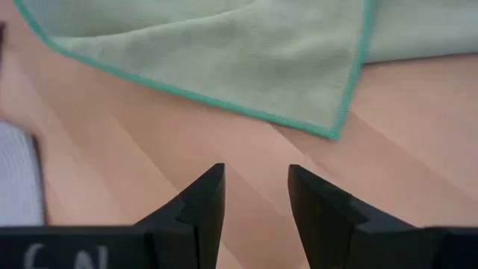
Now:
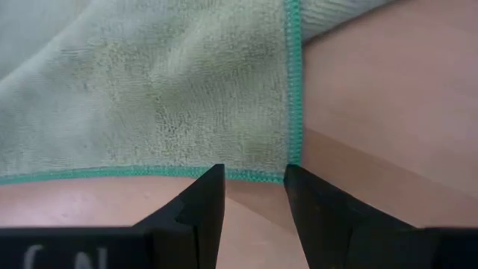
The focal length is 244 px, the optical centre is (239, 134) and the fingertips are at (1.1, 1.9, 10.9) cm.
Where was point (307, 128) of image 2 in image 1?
[350, 110]
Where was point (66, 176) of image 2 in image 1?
[178, 92]
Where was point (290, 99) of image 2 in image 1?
[346, 89]
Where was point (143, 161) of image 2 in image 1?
[235, 101]
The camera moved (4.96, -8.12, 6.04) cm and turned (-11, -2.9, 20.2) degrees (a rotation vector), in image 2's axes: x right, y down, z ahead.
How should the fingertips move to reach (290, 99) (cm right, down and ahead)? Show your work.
In image 1: (346, 89)
Lens distortion: small
With the camera's turn undone = (346, 89) rotated by (11, 2.9, -20.2) degrees = (336, -4)
Parallax in y = -4 - 99 = -103 px
Pixels from centre = -4 - 134 = -138 px
Depth = (focal length * move down - pixels from centre * move ahead) / parallax = (244 * (-8.12) - (-138) * 6.04) / (-103) = (-1981.28 - (-833.52)) / (-103) = -1147.76 / (-103) = 11.1 cm
Right of the camera = (x - centre x) * depth / focal length = (290 - 239) * 11.1 / 244 = 2.3 cm
Down from the camera = (y - centre y) * depth / focal length = (99 - 134) * 11.1 / 244 = -1.6 cm
Offset = (right, down, depth) - fingertips = (2.3, -1.6, 11.1) - (1.1, 1.9, 10.9) = (1.2, -3.5, 0.2) cm
Is that point where the fingertips would close? no
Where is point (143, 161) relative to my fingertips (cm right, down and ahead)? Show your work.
In image 1: (235, 101)
Lens distortion: small
With the camera's turn undone = (235, 101) rotated by (11, 2.9, -20.2) degrees = (227, 54)
Parallax in y = 54 - 161 = -107 px
Pixels from centre = 54 - 134 = -80 px
Depth = (focal length * move down - pixels from centre * move ahead) / parallax = (244 * (-8.12) - (-80) * 6.04) / (-107) = (-1981.28 - (-483.2)) / (-107) = -1498.08 / (-107) = 14.0 cm
Right of the camera = (x - centre x) * depth / focal length = (143 - 239) * 14.0 / 244 = -5.5 cm
Down from the camera = (y - centre y) * depth / focal length = (161 - 134) * 14.0 / 244 = 1.5 cm
Offset = (right, down, depth) - fingertips = (-5.5, 1.5, 14.0) - (1.1, 1.9, 10.9) = (-6.6, -0.4, 3.1) cm
Is that point where the fingertips would close? no
